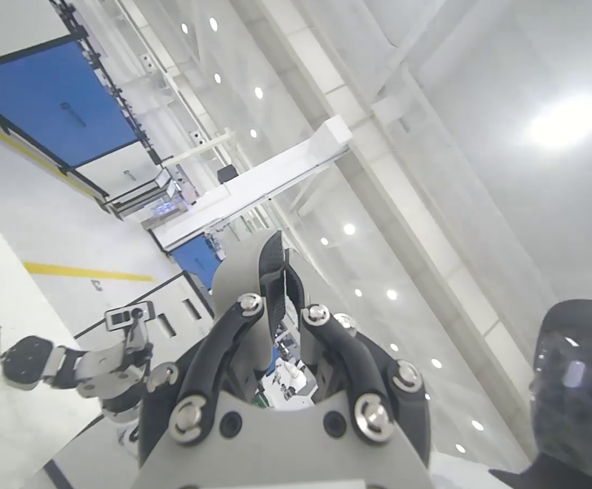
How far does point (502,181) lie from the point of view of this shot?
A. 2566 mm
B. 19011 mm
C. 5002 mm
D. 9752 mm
A
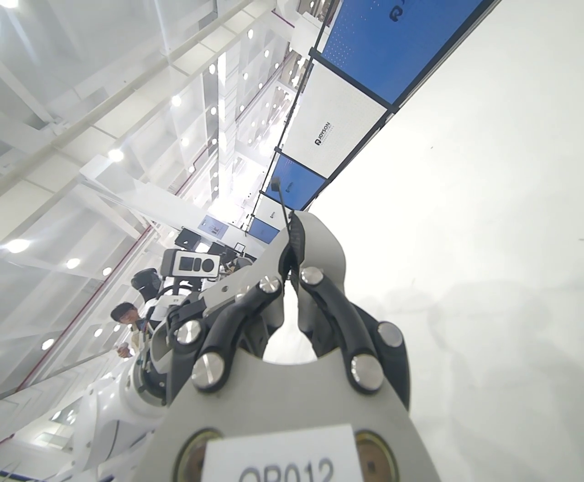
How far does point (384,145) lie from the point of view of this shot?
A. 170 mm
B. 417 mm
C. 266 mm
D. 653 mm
B
